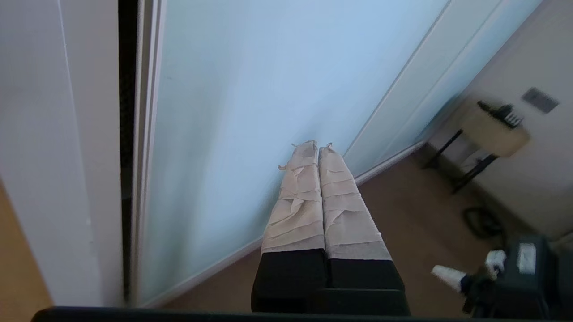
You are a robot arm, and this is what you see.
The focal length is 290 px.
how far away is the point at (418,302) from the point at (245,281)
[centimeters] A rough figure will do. 87 cm
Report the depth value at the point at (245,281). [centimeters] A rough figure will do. 115 cm
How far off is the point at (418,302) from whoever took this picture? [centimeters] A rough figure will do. 140 cm
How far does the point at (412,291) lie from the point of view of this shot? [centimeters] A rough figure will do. 144 cm
